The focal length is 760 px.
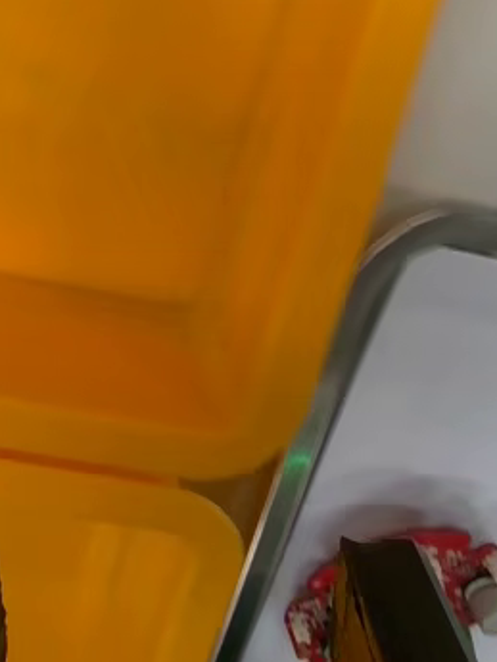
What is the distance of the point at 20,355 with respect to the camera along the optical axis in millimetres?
211

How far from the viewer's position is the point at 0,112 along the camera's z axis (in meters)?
0.22

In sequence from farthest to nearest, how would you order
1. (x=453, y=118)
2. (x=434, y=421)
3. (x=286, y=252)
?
(x=434, y=421)
(x=453, y=118)
(x=286, y=252)

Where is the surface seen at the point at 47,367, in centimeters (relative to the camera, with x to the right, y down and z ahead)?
(-5.6, 1.0, 21.0)

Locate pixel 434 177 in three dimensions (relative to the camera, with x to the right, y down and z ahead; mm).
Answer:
(63, -53, 259)

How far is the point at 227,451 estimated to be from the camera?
212 mm

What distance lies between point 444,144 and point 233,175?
7.2 centimetres

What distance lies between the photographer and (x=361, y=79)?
0.563 feet

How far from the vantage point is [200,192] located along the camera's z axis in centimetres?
24.4

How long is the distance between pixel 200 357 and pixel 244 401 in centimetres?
3.9

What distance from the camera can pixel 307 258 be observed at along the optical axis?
0.623ft

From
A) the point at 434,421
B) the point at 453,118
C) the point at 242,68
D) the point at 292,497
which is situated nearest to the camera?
the point at 242,68

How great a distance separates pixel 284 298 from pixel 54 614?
0.629ft

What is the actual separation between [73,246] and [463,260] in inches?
5.36

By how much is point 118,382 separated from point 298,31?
11.7 cm

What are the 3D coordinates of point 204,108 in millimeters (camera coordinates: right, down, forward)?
(-14, -70, 231)

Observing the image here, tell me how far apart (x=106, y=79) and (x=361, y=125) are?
0.289ft

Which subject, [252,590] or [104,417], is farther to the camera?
[252,590]

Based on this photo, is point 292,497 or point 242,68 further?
point 292,497

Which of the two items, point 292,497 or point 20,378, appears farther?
point 292,497

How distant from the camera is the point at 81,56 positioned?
217 millimetres

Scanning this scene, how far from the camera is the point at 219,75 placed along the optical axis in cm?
22.7

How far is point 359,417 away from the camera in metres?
0.30
